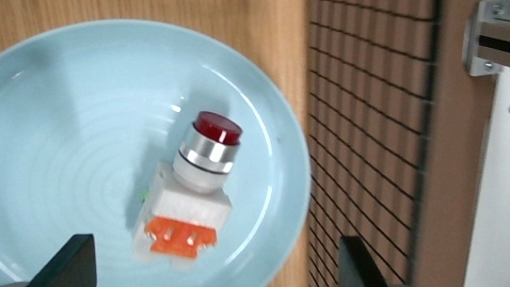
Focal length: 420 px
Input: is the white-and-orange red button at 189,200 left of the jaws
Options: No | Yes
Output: Yes
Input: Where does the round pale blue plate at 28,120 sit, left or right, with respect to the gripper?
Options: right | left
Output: left
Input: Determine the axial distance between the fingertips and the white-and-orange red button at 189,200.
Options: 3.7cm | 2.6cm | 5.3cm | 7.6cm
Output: 3.7cm
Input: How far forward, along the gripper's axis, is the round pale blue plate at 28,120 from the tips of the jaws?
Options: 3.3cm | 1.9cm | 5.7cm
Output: 3.3cm
